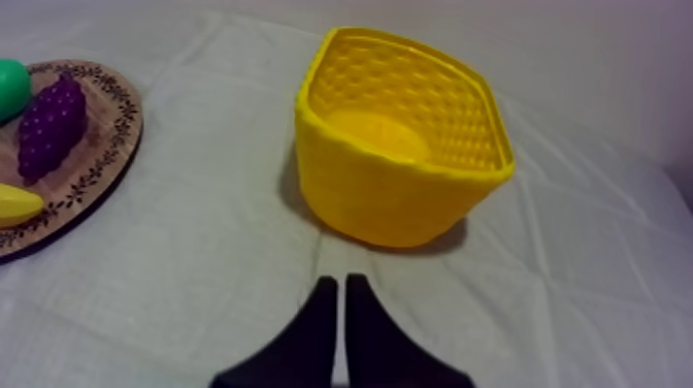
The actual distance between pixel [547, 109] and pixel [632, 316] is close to 412 millimeters.
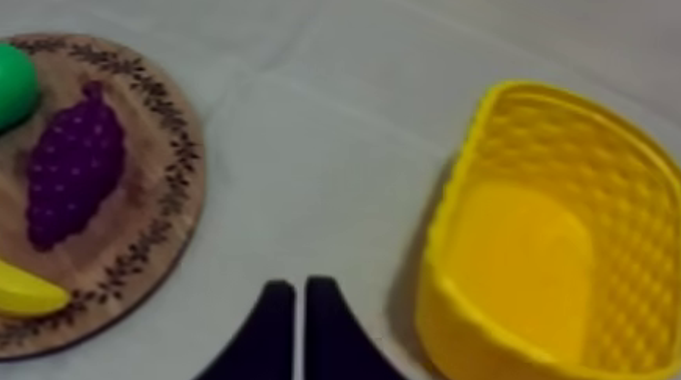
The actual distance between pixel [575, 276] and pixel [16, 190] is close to 436 millimeters.
